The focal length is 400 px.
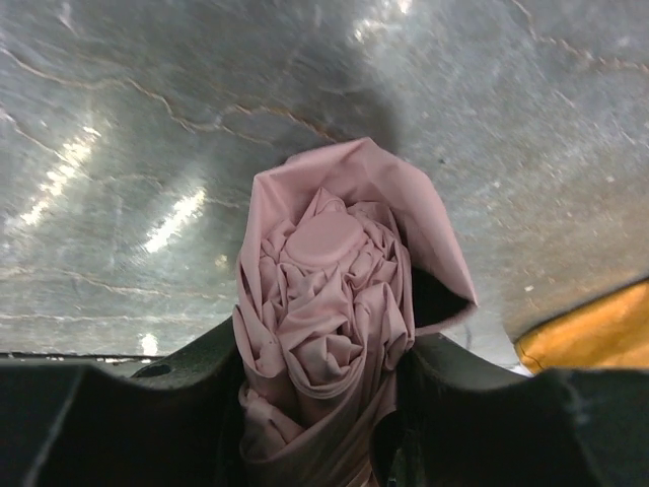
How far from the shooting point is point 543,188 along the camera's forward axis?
163 mm

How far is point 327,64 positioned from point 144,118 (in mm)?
42

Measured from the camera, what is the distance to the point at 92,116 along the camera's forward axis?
0.271ft

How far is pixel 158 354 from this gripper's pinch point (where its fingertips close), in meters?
0.112

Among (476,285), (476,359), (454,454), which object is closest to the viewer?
(454,454)

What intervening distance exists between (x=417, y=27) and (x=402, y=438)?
3.47 inches

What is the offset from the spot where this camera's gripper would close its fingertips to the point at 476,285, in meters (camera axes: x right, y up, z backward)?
(0.094, -0.006, -0.102)

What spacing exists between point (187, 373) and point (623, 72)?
14.1 centimetres

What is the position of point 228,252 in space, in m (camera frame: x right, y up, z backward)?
(-0.036, -0.003, -0.141)

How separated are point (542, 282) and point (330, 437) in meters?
0.263

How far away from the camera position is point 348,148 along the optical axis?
0.096m

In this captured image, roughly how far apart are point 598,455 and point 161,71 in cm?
8.8

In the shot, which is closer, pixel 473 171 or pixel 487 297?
pixel 473 171

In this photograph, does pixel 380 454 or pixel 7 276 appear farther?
pixel 7 276

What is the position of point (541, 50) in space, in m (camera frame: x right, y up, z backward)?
(0.053, 0.049, -0.100)

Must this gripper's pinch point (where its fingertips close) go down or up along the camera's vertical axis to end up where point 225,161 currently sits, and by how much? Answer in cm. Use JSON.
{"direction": "up", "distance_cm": 4.1}

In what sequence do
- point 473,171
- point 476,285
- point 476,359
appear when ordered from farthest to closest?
point 476,285 → point 473,171 → point 476,359

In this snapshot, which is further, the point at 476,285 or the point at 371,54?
the point at 476,285

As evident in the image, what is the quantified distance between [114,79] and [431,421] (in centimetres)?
8.4

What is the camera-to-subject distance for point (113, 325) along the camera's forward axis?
16.6 cm

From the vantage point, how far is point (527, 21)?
0.299 ft

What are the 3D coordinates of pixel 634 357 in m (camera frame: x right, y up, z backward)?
(0.293, -0.109, -0.379)

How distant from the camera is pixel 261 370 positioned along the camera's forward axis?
0.078 meters

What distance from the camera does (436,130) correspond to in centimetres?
11.5

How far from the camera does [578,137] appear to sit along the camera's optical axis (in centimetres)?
13.8

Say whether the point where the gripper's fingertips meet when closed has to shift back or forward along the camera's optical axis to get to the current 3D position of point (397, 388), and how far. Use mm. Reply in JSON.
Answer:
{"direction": "back", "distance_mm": 58}

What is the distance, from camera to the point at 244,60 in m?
0.081
